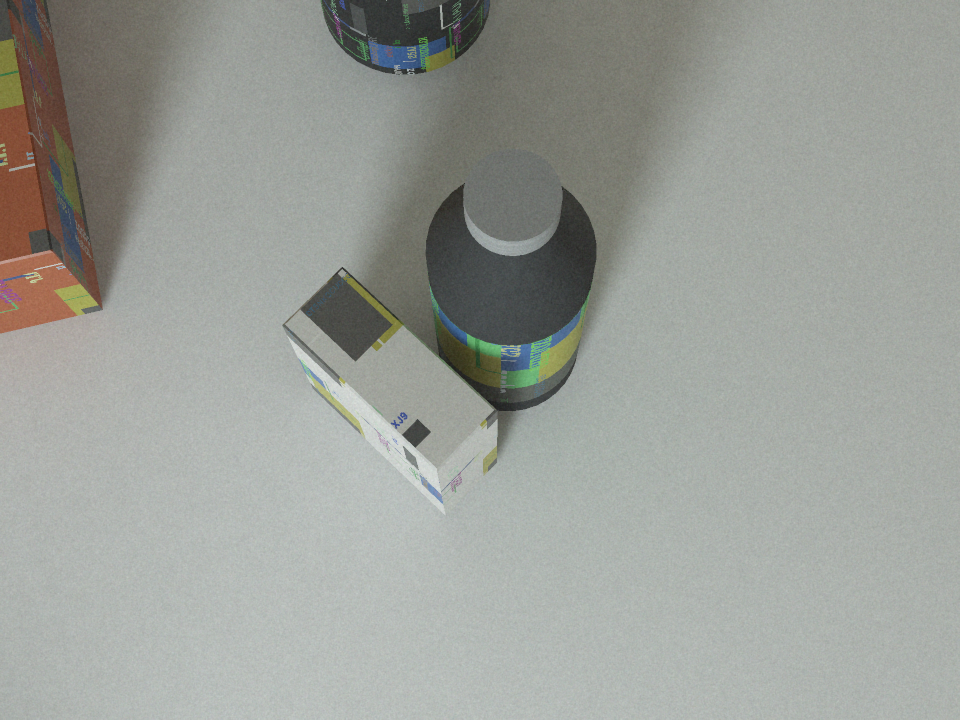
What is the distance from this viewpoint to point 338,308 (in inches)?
20.33

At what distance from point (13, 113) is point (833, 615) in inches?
14.43

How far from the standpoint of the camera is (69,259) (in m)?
0.570

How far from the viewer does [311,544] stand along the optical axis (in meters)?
0.588

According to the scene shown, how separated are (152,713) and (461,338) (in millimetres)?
194

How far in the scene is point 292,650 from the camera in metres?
0.578

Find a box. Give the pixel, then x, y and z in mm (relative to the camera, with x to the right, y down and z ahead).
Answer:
[394, 390], at (-29, 10, 508)

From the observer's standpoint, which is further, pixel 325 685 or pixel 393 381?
pixel 325 685

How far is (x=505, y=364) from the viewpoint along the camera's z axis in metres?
0.531

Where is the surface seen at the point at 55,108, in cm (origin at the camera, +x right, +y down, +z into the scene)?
(-17.5, -10.3, 61.3)

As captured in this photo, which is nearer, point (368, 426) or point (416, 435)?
point (416, 435)

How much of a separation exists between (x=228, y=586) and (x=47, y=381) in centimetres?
11.4

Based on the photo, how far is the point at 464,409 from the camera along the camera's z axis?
1.662ft

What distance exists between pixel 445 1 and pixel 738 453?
21.3 centimetres

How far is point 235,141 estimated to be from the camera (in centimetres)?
63.3

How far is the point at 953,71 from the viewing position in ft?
2.096

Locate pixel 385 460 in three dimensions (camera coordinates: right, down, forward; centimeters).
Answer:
(-3.8, 4.0, 59.7)

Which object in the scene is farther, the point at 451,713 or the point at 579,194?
the point at 579,194
